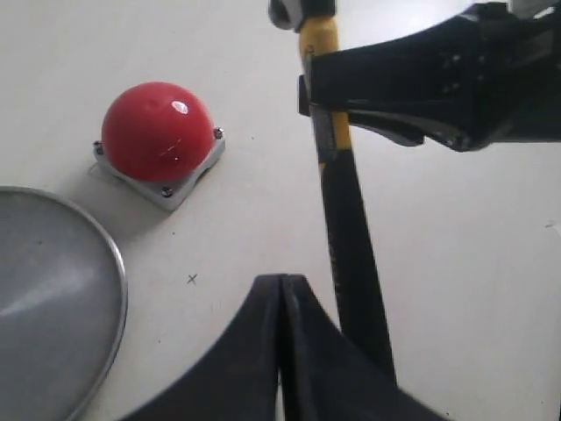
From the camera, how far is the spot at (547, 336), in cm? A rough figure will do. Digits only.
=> 38
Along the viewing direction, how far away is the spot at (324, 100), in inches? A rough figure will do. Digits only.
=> 7
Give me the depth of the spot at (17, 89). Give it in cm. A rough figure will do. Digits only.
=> 41
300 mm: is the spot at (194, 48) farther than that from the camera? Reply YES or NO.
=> YES.
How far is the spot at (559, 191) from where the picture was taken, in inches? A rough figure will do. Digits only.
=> 18
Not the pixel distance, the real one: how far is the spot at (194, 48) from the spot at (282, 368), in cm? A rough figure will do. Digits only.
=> 42
